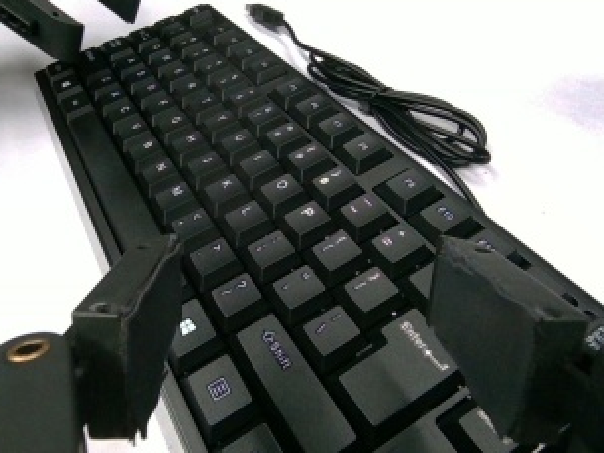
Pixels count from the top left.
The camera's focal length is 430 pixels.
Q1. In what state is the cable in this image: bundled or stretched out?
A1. Mostly bundled

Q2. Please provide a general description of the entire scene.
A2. A black computer keyboard with white key markings lies on a white surface, with a dark cable beside it. Black gripper fingers extend into the foreground over the near end of the keyboard, and further dark parts are visible at the upper left.

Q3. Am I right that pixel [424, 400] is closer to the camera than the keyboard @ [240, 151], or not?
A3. yes

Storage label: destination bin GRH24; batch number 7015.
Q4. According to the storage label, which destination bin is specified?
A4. The specified destination bin is GRH24.

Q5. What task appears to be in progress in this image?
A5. Handling or reaching for a keyboard

